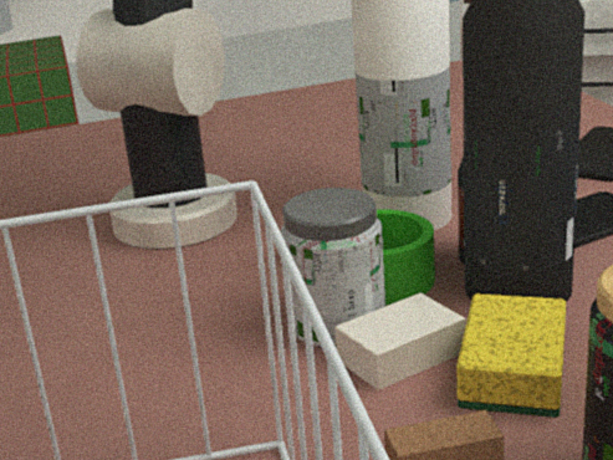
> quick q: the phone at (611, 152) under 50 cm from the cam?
nope
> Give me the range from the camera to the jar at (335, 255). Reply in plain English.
72.3 cm.
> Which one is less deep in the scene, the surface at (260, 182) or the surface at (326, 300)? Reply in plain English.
That would be the surface at (326, 300).
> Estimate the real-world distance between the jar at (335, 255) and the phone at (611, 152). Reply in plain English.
I get 48.3 cm.
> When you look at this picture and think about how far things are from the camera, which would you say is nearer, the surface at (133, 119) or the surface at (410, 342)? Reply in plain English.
The closer one is the surface at (410, 342).
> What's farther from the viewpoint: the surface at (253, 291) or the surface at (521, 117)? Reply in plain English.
I'd go with the surface at (253, 291).
